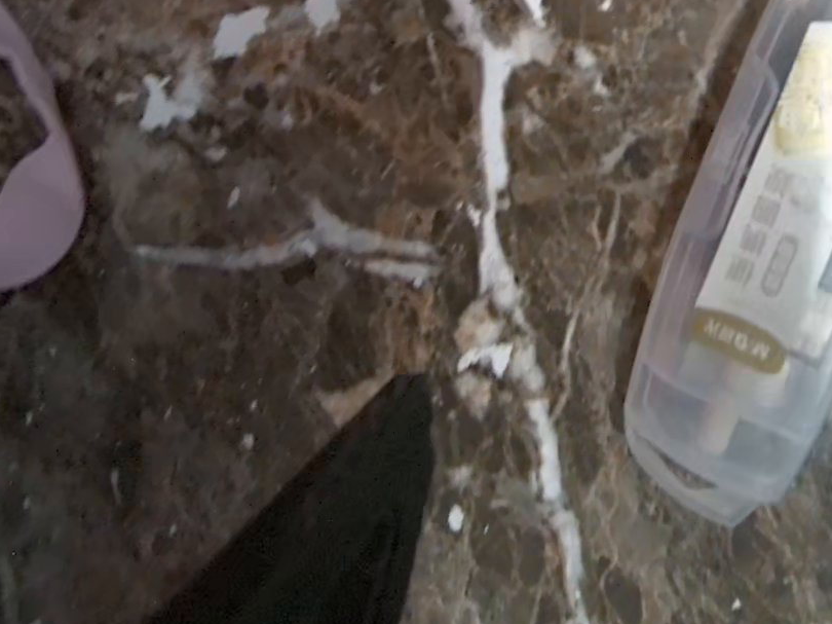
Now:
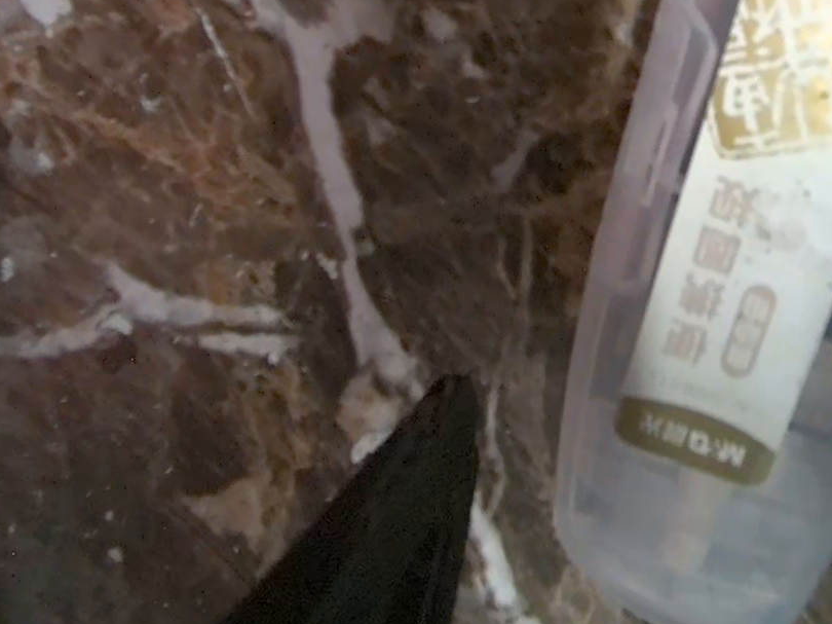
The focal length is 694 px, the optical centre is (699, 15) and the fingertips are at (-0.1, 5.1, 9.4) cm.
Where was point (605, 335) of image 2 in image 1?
[688, 265]
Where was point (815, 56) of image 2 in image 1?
[831, 99]
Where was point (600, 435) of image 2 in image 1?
[675, 335]
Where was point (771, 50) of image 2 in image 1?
[808, 93]
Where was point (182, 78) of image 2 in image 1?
[403, 73]
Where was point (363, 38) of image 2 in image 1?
[532, 60]
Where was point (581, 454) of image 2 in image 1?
[660, 349]
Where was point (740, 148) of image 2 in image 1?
[786, 148]
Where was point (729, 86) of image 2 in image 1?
[783, 111]
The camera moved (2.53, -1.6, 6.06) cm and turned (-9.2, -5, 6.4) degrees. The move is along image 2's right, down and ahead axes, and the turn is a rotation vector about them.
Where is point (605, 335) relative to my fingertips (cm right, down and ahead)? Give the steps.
Same point in image 1: (688, 265)
Lens distortion: small
Without the rotation = (688, 265) rotated by (9.2, 5, -6.4) degrees = (769, 142)
Disparity in y = 142 - 335 = -193 px
Pixels from centre = 142 - 15 = 127 px
Depth = (focal length * move down - pixels from centre * move ahead) / disparity = (694 * (-1.6) - 127 * 6.06) / (-193) = (-1110.4 - 769.62) / (-193) = -1880.02 / (-193) = 9.7 cm
Right of the camera ≈ -1.3 cm
Down from the camera ≈ 4.2 cm
Offset = (right, down, depth) - fingertips = (-1.3, 4.2, 9.7) - (-0.1, 5.1, 9.4) = (-1.2, -0.9, 0.3) cm
Would the fingertips close on that exact spot? maybe
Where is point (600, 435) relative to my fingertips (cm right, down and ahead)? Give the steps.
Same point in image 1: (675, 335)
Lens distortion: small
Without the rotation = (675, 335) rotated by (9.2, 5, -6.4) degrees = (763, 206)
Disparity in y = 206 - 435 = -229 px
Pixels from centre = 206 - 15 = 191 px
Depth = (focal length * move down - pixels from centre * move ahead) / disparity = (694 * (-1.6) - 191 * 6.06) / (-229) = (-1110.4 - 1157.46) / (-229) = -2267.86 / (-229) = 9.9 cm
Right of the camera ≈ -1.4 cm
Down from the camera ≈ 5.6 cm
Offset = (right, down, depth) - fingertips = (-1.4, 5.6, 9.9) - (-0.1, 5.1, 9.4) = (-1.3, 0.5, 0.5) cm
Would the fingertips close on that exact spot? yes
